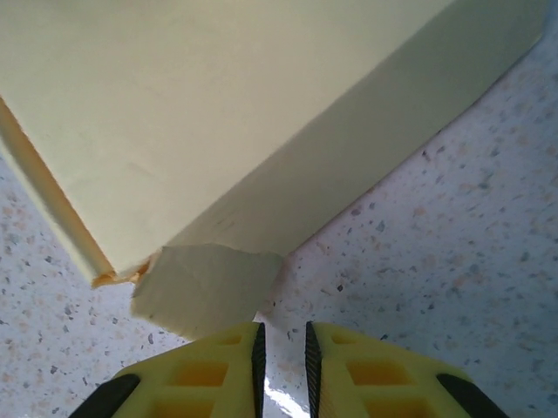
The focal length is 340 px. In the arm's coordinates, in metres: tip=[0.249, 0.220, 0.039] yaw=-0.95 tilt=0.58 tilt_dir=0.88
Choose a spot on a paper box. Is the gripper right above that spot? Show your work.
Paper box: pixel (204, 130)
Going straight down, the gripper lands at: (298, 317)
Offset right in the image ≈ -0.018 m
Offset up in the image ≈ 0.056 m
Image right, in the arm's axes = (cos(yaw), sin(yaw)) = (cos(-0.95), sin(-0.95)) = (0.582, -0.813)
Image up, in the arm's axes = (-sin(yaw), cos(yaw)) = (0.813, 0.582)
Move = offset right * image right + offset up * image up = -0.018 * (0.582, -0.813) + 0.056 * (0.813, 0.582) = (0.035, 0.047) m
New position = tip + move = (0.249, 0.220) + (0.035, 0.047) = (0.284, 0.267) m
Distance to move = sqrt(0.035^2 + 0.047^2) = 0.059 m
Lined up (within 0.02 m)? 0.059 >= 0.02, so no
